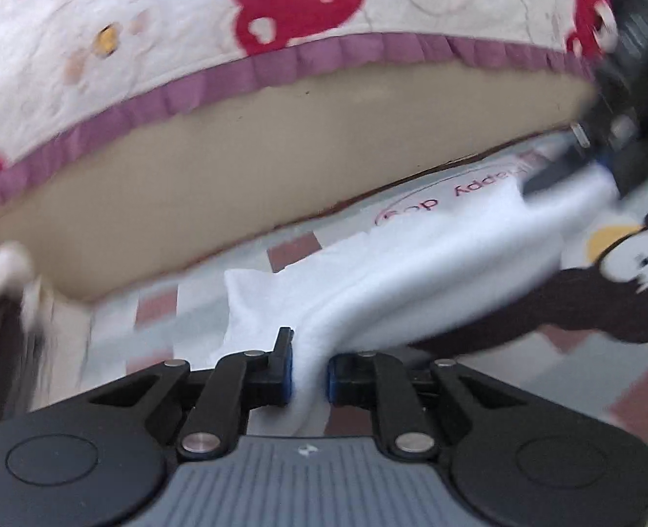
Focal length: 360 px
Question: I need the depth offset of pixel x=81, y=301 relative to pixel x=546, y=429, please.
Answer: 47.4 centimetres.

Question: Is it more than 100 centimetres from the camera to pixel x=507, y=133? Answer yes or no.
Answer: No.

Question: How far off is pixel x=52, y=421 from pixel x=81, y=301?
Answer: 60.2 centimetres.

